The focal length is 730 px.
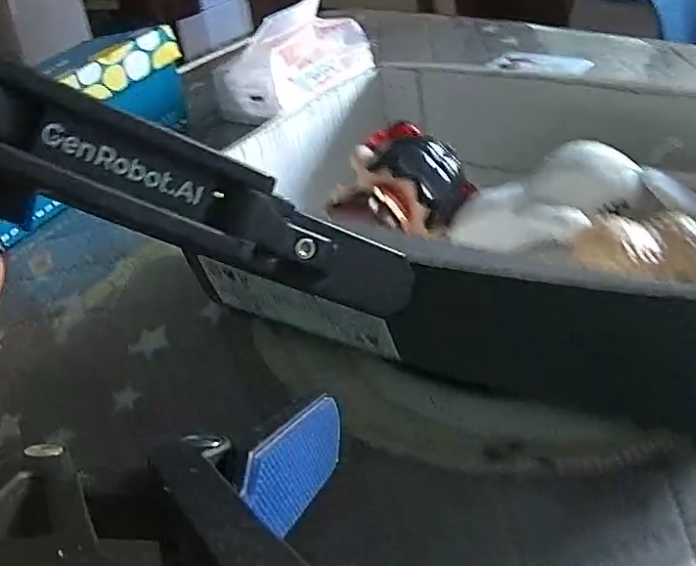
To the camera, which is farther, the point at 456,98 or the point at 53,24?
the point at 53,24

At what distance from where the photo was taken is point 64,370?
0.399 m

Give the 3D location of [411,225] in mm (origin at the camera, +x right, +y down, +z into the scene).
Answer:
(32, -29, 365)

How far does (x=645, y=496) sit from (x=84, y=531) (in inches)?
8.90

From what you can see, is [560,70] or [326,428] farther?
[560,70]

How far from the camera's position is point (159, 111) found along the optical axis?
622 mm

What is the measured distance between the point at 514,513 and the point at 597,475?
0.117ft

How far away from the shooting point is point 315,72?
24.08 inches

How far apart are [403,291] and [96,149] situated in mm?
102

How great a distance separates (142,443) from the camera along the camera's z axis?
337 mm

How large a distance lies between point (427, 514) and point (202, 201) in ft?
0.554

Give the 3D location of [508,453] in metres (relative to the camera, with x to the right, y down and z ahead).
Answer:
(0.062, 0.069, 0.282)

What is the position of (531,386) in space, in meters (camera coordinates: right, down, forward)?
(0.074, 0.043, 0.289)

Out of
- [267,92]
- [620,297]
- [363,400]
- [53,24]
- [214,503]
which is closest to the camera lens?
[214,503]

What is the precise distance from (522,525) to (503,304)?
3.27 inches

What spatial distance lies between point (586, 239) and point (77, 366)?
11.24 inches

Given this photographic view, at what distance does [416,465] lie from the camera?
0.289 meters

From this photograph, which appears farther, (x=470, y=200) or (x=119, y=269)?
(x=119, y=269)

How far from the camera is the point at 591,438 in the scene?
27.5cm

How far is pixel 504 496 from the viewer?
26.6cm

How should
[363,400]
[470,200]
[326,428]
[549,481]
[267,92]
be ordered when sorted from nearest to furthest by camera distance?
[326,428] < [549,481] < [363,400] < [470,200] < [267,92]

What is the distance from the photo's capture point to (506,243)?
1.123 ft

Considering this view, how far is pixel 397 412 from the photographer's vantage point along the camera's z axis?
317 mm
